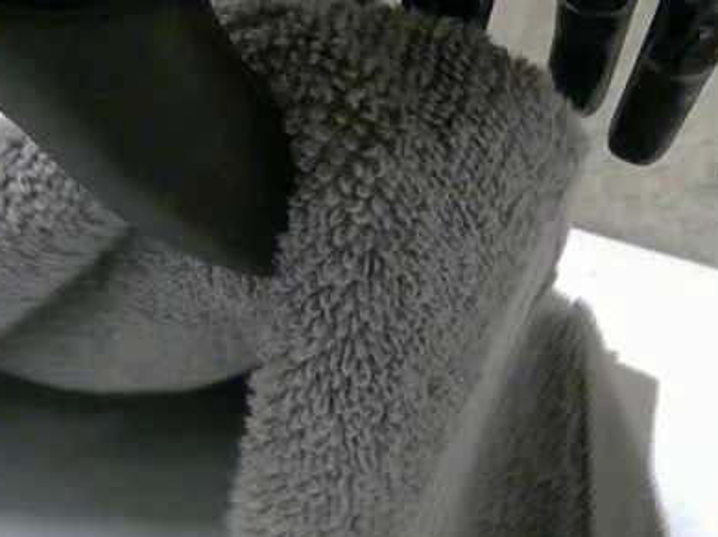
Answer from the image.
What's the depth of point x=678, y=464 in this frame, in cm?
Answer: Estimated at 35.0 cm.
Depth comparison between point x=717, y=491 and point x=611, y=250: which is farther?
Answer: point x=611, y=250
Estimate the distance that separates point x=678, y=464 and point x=621, y=318. Measure in cm.
Answer: The distance is about 16.1 cm.
For point x=711, y=98 and point x=621, y=318, how much farther from the camera is the first, in cm?
Answer: Just about 10.8 cm.
Give me the range from the camera to point x=586, y=200. Measure in cm.
Answer: Roughly 68.2 cm from the viewpoint.
